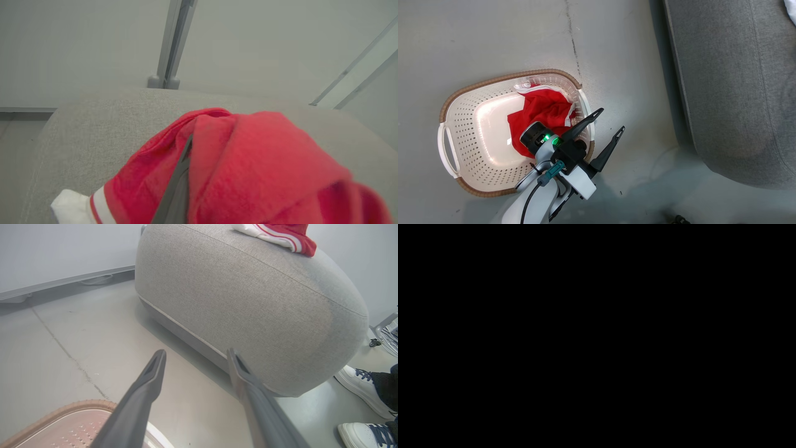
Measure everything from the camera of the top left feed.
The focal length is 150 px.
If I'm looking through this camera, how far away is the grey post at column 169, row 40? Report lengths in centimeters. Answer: About 51.8 cm.
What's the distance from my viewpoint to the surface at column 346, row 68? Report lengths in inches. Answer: About 34.8 in.
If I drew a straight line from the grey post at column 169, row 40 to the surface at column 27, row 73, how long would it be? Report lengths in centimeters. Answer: About 43.5 cm.
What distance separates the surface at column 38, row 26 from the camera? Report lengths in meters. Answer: About 0.365 m.
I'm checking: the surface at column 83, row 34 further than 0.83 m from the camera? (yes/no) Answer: No.
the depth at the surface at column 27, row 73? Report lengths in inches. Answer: About 17.0 in.
